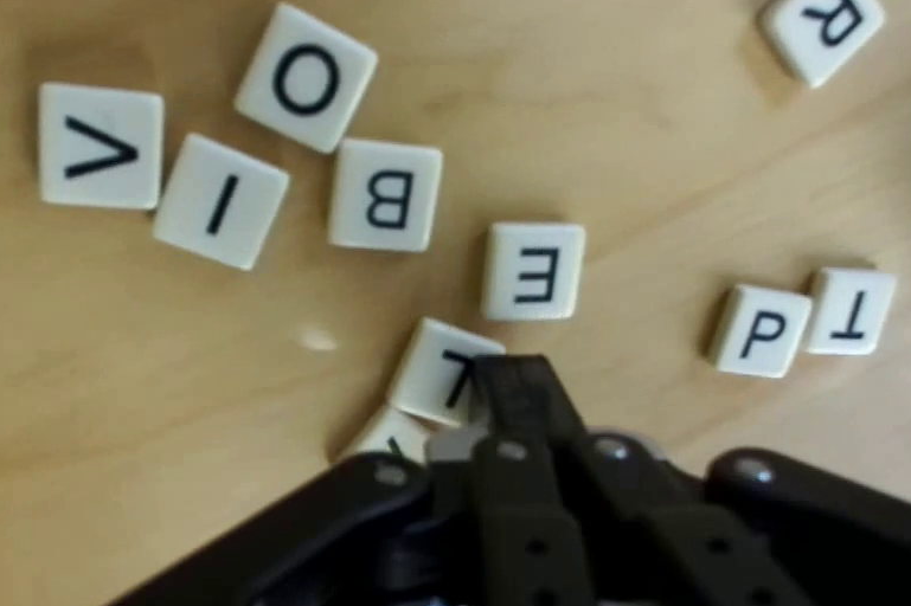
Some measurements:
Test: the small white tile near (309, 75) width greater than 4.5 centimeters? (Y/N)
N
Straight-line distance, the black letter near (383, 175) to the small white tile near (309, 75), in centimeters? Digits only.
2.1
Estimate the distance from the camera to the black letter near (383, 175). Measure in centimeters. Digits only.
15.0
